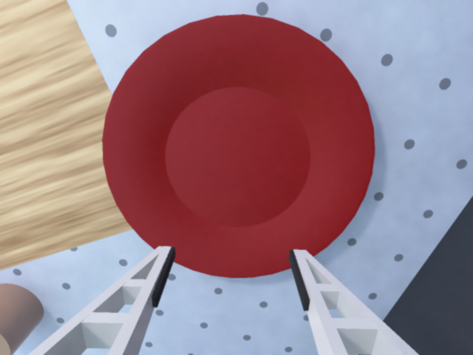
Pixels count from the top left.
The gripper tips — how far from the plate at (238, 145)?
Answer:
About 11.8 cm.
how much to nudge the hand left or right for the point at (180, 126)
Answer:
4.2 cm to the left.
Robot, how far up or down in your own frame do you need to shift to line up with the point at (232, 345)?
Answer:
20.4 cm down.
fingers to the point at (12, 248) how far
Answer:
About 25.9 cm.
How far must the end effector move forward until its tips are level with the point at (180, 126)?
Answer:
About 11.8 cm.
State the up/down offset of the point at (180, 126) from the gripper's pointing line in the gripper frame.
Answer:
3.3 cm up.
